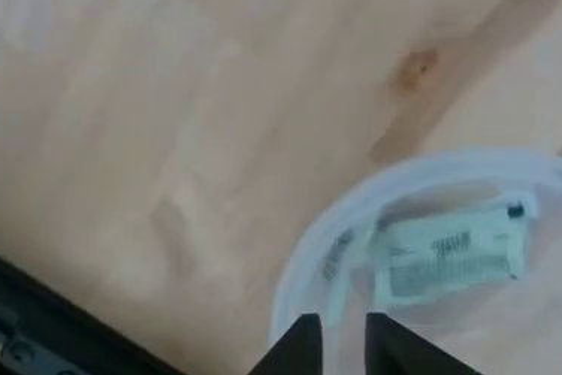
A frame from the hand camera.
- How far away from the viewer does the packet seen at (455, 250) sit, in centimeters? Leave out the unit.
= 16.8
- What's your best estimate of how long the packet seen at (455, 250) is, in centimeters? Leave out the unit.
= 5.7
